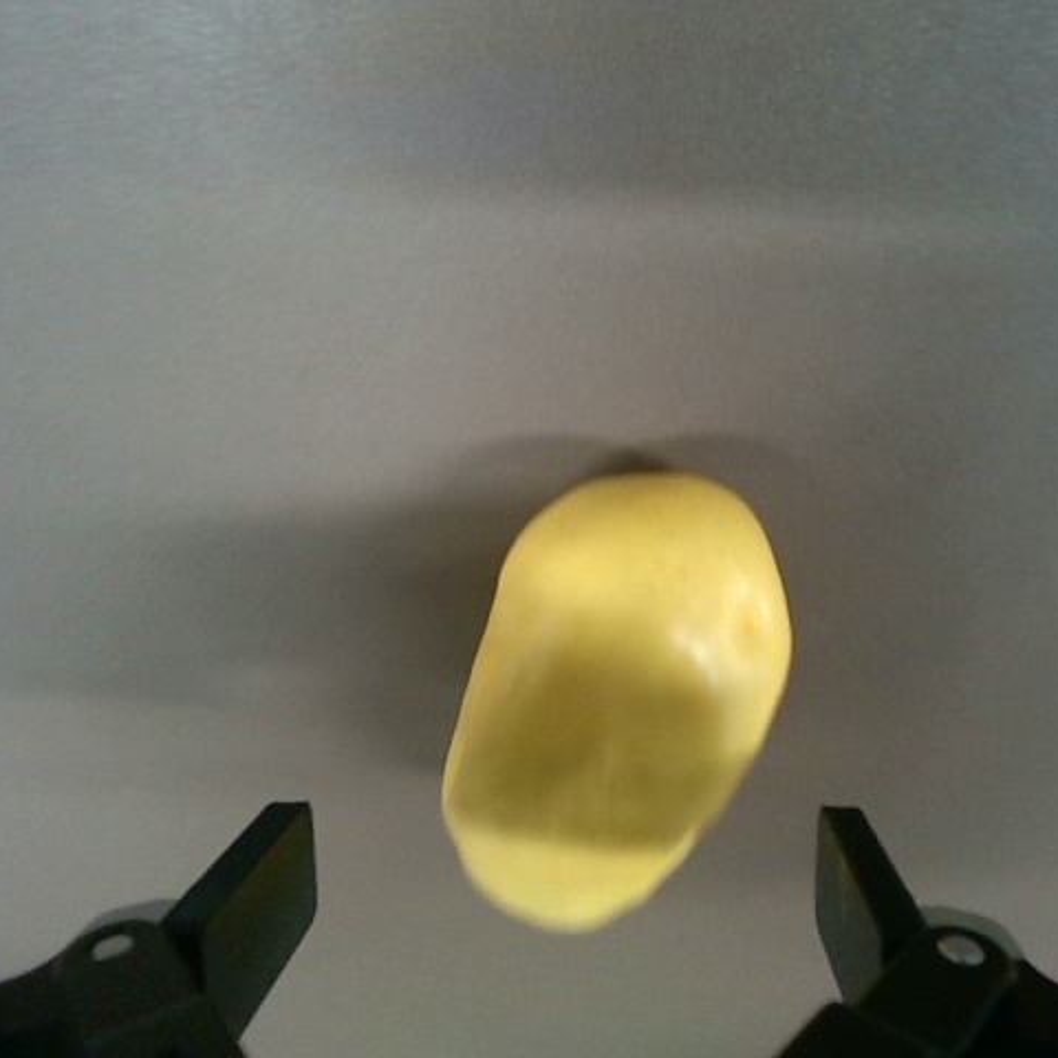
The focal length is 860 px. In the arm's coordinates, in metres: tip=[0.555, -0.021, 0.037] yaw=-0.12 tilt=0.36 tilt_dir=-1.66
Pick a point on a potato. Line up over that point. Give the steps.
Potato: pixel (618, 691)
Spot straight below the gripper: (565, 861)
Offset right in the image ≈ 0.011 m
Offset up in the image ≈ 0.045 m
Image right, in the arm's axes = (cos(yaw), sin(yaw)) = (cos(-0.12), sin(-0.12)) = (0.993, -0.120)
Image up, in the arm's axes = (-sin(yaw), cos(yaw)) = (0.120, 0.993)
Move = offset right × image right + offset up × image up = 0.011 × (0.993, -0.120) + 0.045 × (0.120, 0.993) = (0.016, 0.043) m
Goal = tip + move = (0.555, -0.021) + (0.016, 0.043) = (0.571, 0.022) m
Length of the move = √(0.016² + 0.043²) = 0.046 m
Lined up to begin with (within 0.02 m)? 0.046 ≥ 0.02, so no
